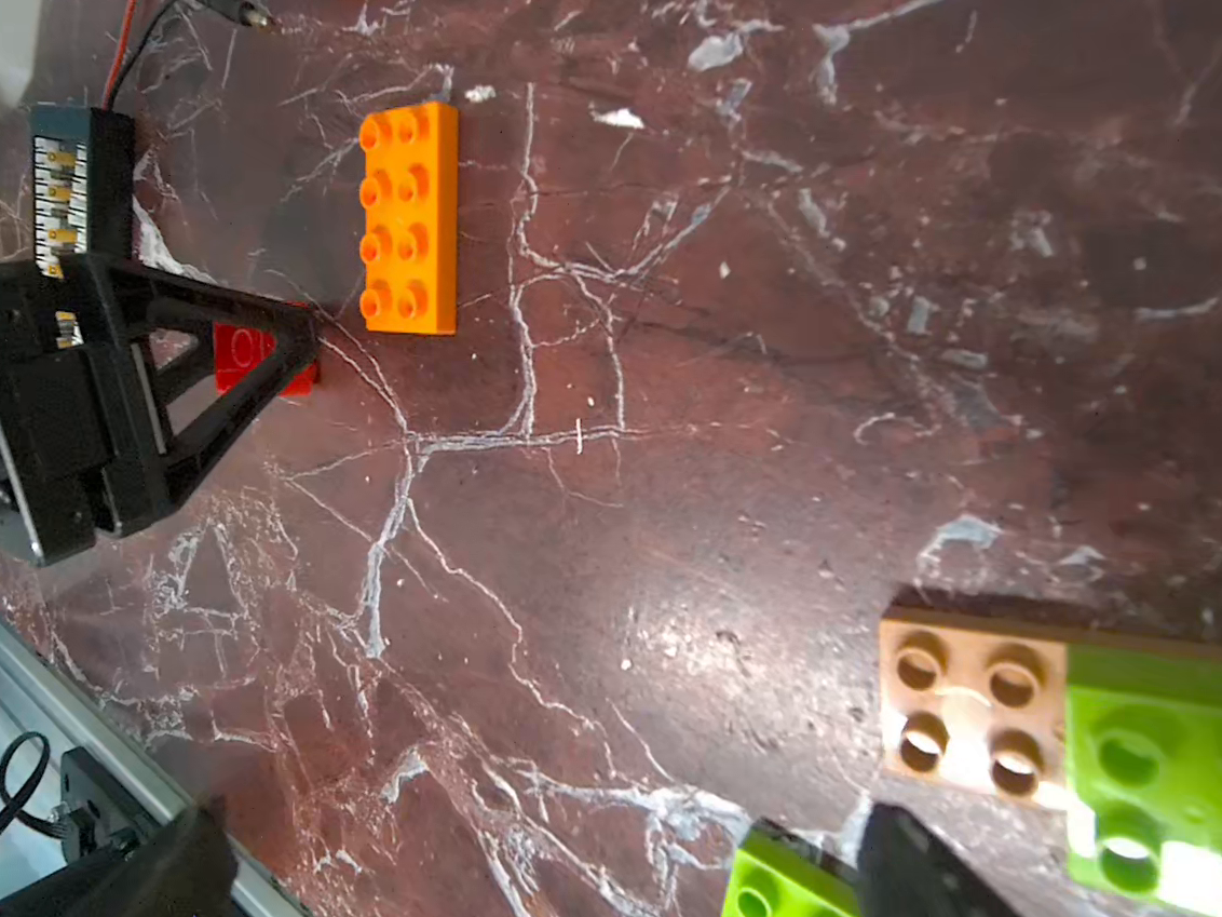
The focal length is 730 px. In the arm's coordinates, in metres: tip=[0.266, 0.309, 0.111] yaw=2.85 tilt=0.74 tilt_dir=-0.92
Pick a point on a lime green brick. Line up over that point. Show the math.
Lime green brick: at (1206, 746)
Spot straight below the gripper: (788, 633)
Gap right in the image ≈ 0.072 m
Gap up in the image ≈ 0.006 m, after correcting for the viewing angle (in raw pixels, the point is below the landing spot)
Image right, in the arm's axes = (cos(yaw), sin(yaw)) = (cos(2.85), sin(2.85)) = (-0.958, 0.287)
Image up, in the arm's axes = (-sin(yaw), cos(yaw)) = (-0.287, -0.958)
Move = gap right * image right + gap up * image up = 0.072 * (-0.958, 0.287) + 0.006 * (-0.287, -0.958) = (-0.071, 0.015) m
New position = tip + move = (0.266, 0.309) + (-0.071, 0.015) = (0.195, 0.324) m
Distance to move = sqrt((-0.071)^2 + 0.015^2) = 0.073 m
Already lined up (within 0.02 m)? 0.073 >= 0.02, so no
